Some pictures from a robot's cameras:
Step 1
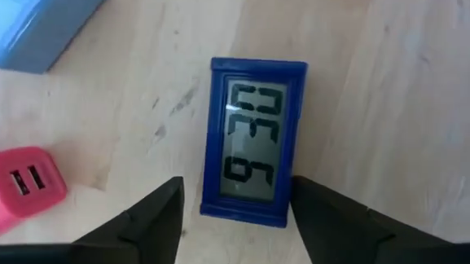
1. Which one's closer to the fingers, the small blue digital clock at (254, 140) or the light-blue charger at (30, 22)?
small blue digital clock
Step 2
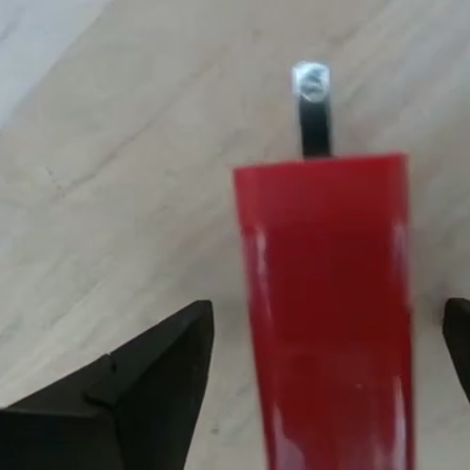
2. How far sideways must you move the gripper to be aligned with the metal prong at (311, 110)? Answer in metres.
0.004 to the left
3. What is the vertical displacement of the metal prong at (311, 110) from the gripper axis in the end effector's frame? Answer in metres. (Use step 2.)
0.049 up
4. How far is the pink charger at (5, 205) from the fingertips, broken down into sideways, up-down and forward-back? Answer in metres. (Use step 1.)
0.097 to the left, then 0.008 down, then 0.004 back
